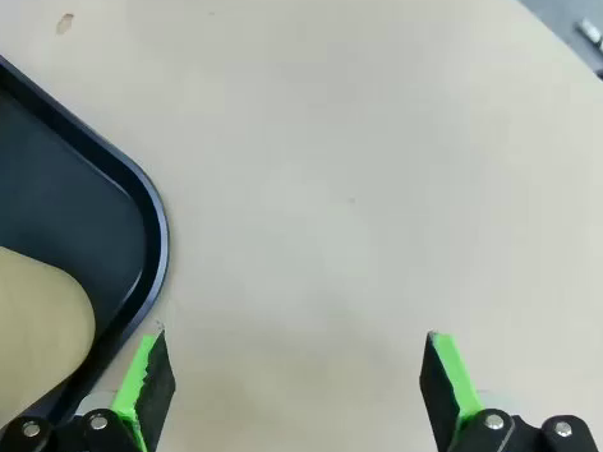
[INFO] the point at column 268, row 96 z distance from camera: 26.7 cm
[INFO] depth of the point at column 561, row 404: 27.1 cm
[INFO] nearer to lens (the point at column 579, row 5 / the point at column 322, row 88): the point at column 322, row 88
[INFO] depth to the point at column 414, row 436: 25.3 cm
[INFO] distance from camera to the point at column 558, row 284: 28.3 cm
[INFO] true distance the point at column 558, row 284 to the point at column 268, row 96: 22.9 cm
[INFO] the point at column 431, row 151 camera depth: 28.0 cm
[INFO] the point at column 579, row 5 to the point at column 431, row 151 straight line: 177.1 cm
